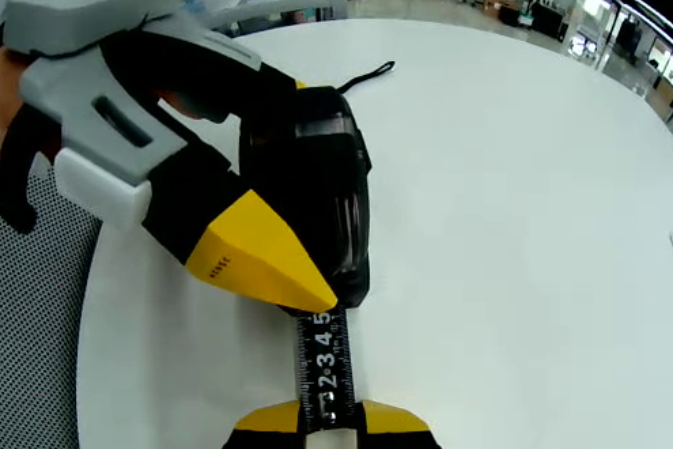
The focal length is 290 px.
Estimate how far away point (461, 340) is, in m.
0.134
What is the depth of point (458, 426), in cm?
11.6
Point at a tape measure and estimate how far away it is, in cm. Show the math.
Pixel: (325, 380)
Edge pixels: (298, 372), (351, 367)
Span in pixels = sqrt((351 - 298)^2 + (372 - 367)^2) = 53 px
True span: about 2.2 cm
Depth = focal length * true span / span in pixels = 290 * 2.2 / 53 = 12.0 cm
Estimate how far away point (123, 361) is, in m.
0.136
